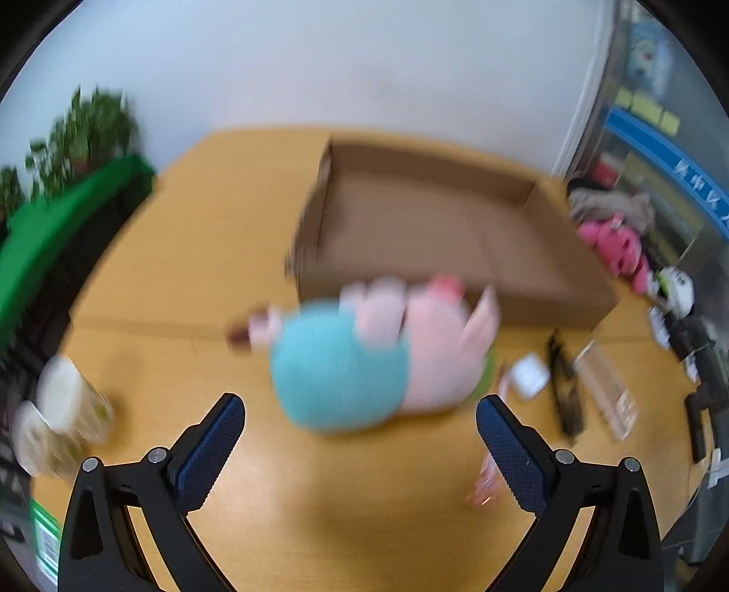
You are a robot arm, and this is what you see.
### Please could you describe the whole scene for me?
A soft pink and teal toy is in the middle of a wooden table, in front of an open cardboard box. Leafy plants stand on a green surface to the left, and assorted small items, including a bright pink soft toy, are on the right. Two dark gripper fingers reach in from the bottom of the view.

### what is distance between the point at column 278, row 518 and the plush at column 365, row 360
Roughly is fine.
15 centimetres

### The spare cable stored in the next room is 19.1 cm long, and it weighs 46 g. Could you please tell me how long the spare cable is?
The spare cable is 19.1 cm long.

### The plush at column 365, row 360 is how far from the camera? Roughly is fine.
18 centimetres

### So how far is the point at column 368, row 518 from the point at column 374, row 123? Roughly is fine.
98 centimetres

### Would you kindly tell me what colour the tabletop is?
The tabletop is a light, yellowish brown.

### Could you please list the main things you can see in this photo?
I can see a pink and teal plush toy, an open cardboard box, green plants, some small items on the right and two dark gripper fingers.

